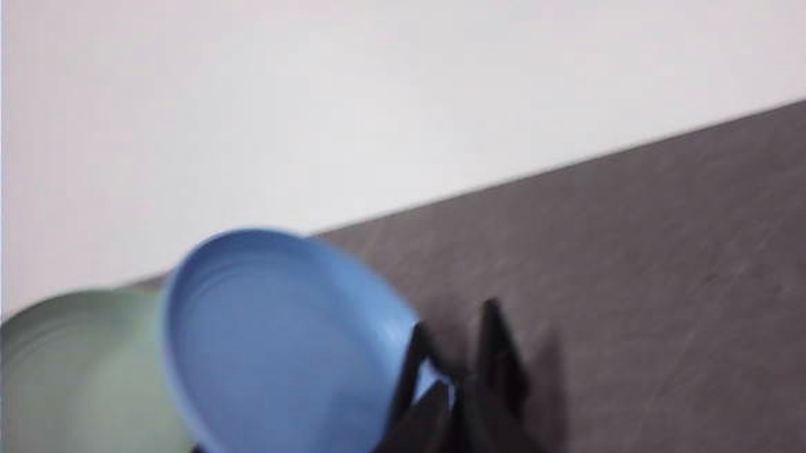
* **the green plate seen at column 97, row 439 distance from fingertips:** 366 millimeters.
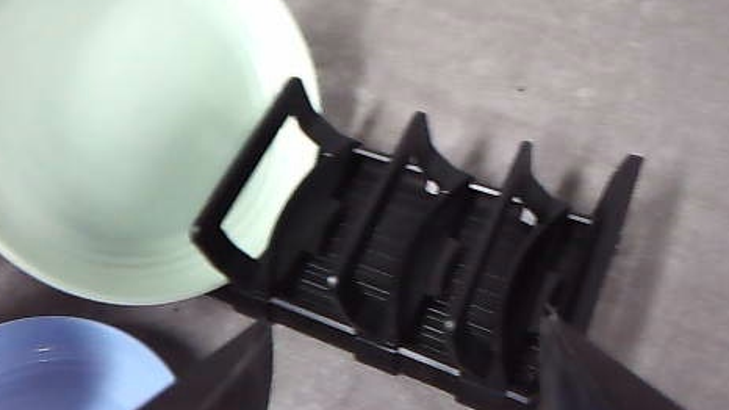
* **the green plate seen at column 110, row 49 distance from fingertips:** 299 millimeters.
